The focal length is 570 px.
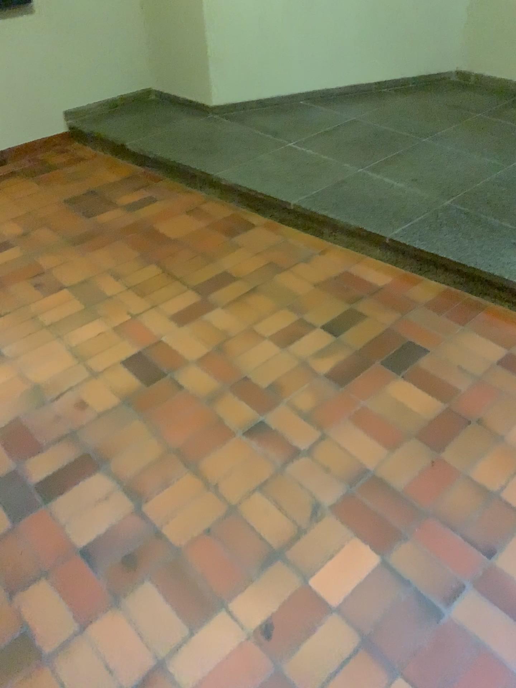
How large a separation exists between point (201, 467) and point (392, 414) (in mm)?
679

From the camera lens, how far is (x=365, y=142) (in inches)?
136

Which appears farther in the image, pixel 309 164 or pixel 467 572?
pixel 309 164

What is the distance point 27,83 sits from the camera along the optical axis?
3.59m

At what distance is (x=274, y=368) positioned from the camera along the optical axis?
2184 mm

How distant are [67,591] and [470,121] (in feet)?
11.5

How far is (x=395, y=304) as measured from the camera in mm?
2469

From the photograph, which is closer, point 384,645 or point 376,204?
point 384,645

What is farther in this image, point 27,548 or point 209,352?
point 209,352

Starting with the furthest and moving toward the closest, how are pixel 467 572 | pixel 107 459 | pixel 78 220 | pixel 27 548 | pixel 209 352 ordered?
pixel 78 220 > pixel 209 352 > pixel 107 459 > pixel 27 548 > pixel 467 572

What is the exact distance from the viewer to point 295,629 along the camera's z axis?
145cm

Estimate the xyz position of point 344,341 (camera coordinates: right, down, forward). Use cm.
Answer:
(35, 2, 229)

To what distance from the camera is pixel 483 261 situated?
2428mm

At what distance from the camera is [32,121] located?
3721 millimetres

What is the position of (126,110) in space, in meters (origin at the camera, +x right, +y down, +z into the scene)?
(-0.92, -1.59, 4.02)

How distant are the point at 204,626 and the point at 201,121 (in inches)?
127

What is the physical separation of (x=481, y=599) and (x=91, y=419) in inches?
52.7

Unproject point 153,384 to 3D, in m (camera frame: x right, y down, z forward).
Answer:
(-0.39, 0.18, 2.14)

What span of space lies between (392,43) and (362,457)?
3.32 m

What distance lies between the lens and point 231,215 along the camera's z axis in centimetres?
312

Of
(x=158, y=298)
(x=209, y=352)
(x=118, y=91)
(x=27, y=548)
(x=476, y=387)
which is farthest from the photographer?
(x=118, y=91)

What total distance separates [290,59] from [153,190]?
1.38m

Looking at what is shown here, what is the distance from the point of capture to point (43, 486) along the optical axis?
5.91 feet
